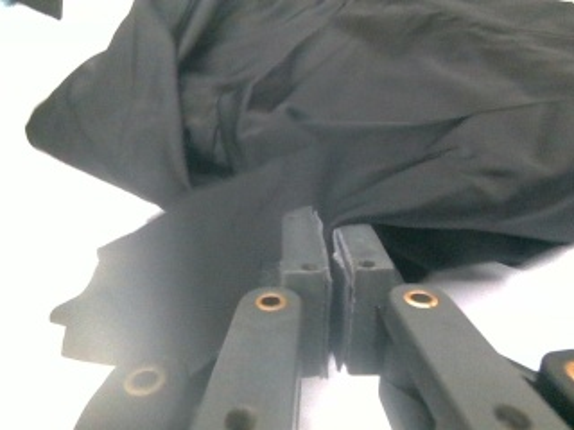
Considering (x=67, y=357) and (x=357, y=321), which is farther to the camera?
(x=67, y=357)

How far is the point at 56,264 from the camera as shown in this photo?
0.572ft

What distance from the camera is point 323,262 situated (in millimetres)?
82

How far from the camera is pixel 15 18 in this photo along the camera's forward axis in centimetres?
30.7

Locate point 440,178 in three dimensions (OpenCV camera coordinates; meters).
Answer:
(0.059, -0.014, 0.150)

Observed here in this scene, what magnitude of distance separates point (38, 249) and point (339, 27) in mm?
211

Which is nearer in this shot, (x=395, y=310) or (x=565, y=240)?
(x=395, y=310)

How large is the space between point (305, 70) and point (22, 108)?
0.178m

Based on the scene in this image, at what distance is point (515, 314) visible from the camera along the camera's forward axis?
137 mm

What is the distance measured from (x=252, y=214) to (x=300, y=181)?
0.022 m

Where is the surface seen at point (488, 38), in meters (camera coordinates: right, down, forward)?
(0.116, -0.101, 0.222)

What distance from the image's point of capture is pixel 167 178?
165mm

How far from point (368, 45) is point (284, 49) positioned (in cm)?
5.1

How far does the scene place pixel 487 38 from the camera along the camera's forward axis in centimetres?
22.2

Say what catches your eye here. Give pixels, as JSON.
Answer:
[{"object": "shirt", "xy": [408, 135]}]

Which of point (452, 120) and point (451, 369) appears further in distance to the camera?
point (452, 120)

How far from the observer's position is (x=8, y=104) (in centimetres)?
24.6

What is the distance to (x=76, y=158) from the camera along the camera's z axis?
19.0 centimetres
